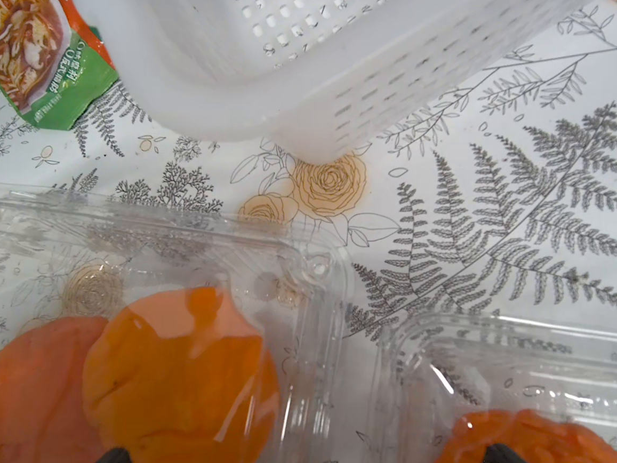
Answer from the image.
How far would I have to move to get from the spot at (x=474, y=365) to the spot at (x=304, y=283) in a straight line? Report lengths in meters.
0.083 m.
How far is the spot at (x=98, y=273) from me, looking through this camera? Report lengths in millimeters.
203 mm.
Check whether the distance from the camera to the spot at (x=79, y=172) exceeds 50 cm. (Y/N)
N.
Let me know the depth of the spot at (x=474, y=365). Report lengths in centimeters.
15.4 cm.
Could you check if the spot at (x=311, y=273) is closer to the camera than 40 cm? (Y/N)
Y.
